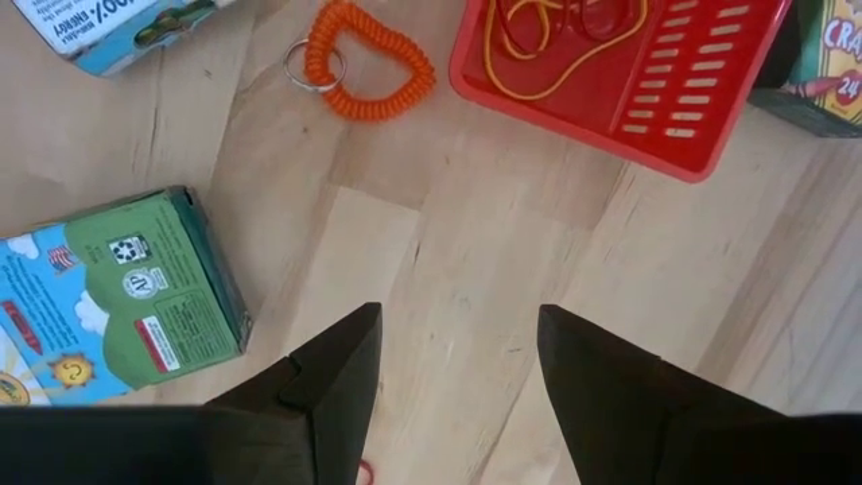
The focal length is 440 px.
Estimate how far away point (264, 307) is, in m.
0.209
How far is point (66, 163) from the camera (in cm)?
17.6
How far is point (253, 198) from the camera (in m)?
0.195
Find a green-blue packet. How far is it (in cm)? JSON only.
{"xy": [116, 297], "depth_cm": 16.8}
